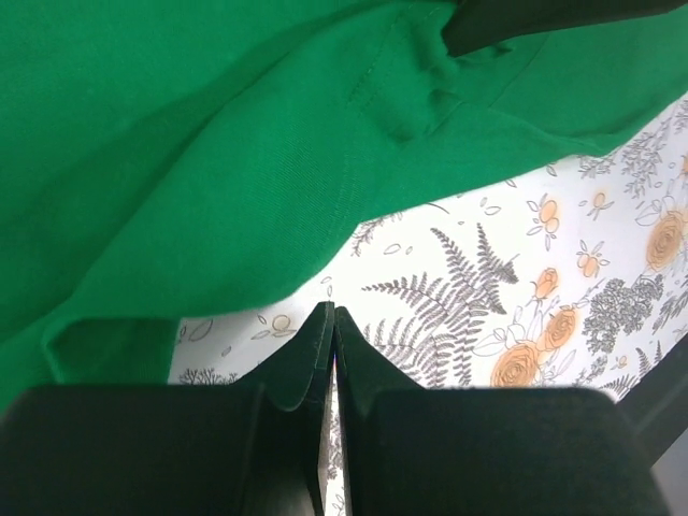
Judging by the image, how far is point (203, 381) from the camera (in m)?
0.17

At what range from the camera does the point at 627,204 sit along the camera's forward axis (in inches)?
10.08

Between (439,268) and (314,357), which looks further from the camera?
(439,268)

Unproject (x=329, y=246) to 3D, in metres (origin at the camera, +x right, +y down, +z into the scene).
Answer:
(-0.002, -0.005, 0.148)

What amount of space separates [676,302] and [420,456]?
387mm

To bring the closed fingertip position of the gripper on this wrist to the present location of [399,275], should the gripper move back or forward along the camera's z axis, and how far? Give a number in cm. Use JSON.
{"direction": "forward", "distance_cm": 4.6}

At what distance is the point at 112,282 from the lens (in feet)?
0.35

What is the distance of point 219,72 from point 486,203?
0.14 meters

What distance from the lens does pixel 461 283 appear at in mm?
214

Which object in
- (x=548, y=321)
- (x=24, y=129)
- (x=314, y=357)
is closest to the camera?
(x=314, y=357)

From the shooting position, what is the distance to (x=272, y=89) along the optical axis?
4.92 inches

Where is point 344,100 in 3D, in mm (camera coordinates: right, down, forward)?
(3, -55, 144)

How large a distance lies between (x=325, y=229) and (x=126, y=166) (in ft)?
0.22

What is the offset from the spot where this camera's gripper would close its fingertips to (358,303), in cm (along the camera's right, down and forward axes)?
(1.2, 0.1, 4.0)

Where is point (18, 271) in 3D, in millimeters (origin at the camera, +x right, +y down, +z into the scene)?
(-97, 3, 127)

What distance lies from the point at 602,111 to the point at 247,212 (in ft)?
0.67

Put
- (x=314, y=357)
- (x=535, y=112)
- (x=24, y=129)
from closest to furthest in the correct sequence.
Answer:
1. (x=314, y=357)
2. (x=24, y=129)
3. (x=535, y=112)

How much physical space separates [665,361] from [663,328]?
0.04 m

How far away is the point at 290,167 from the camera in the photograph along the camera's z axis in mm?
126

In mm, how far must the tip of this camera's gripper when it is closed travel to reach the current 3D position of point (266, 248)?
38

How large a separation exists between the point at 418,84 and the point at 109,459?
0.16 meters

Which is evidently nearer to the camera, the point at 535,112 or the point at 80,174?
the point at 80,174

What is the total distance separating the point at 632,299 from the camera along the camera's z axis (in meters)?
0.29

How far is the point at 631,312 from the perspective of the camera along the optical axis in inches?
11.61

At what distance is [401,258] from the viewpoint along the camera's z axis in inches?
7.58

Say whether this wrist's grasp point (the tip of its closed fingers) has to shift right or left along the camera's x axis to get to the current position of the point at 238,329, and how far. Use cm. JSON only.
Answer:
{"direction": "left", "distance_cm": 3.7}

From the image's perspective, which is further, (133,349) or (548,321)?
(548,321)
